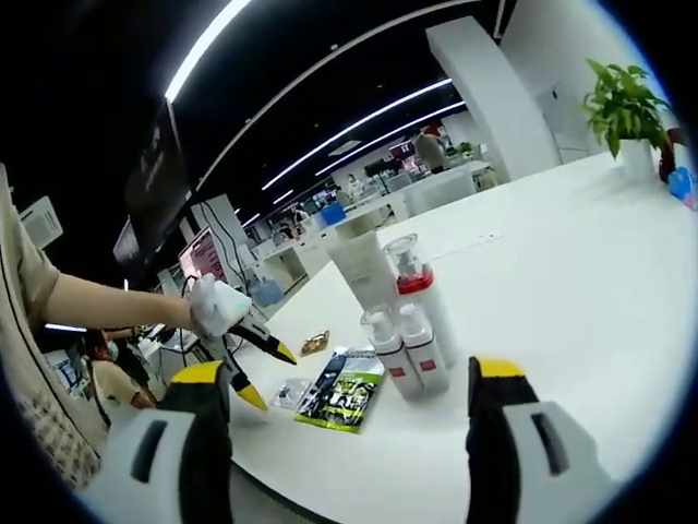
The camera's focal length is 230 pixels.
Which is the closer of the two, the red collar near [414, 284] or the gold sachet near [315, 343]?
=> the red collar
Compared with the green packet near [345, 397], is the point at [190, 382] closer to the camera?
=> yes
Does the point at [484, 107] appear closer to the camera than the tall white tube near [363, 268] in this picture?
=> no
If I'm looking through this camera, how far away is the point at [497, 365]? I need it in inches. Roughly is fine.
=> 3 in
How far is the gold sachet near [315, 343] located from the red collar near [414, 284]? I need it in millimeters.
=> 308 mm
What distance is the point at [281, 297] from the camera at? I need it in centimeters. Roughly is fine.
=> 366 cm
